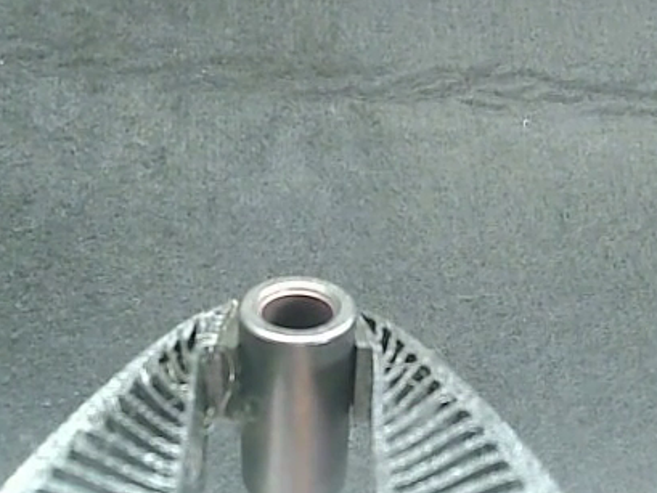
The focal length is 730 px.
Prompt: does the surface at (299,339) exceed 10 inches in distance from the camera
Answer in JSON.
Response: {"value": false}

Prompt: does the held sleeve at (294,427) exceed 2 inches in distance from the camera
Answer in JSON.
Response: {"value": true}

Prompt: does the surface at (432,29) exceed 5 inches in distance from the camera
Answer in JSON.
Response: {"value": true}

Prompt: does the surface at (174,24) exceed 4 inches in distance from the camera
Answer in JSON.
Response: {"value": true}

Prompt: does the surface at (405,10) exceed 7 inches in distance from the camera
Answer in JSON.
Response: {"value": true}

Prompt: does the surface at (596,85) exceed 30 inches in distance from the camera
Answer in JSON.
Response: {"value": false}

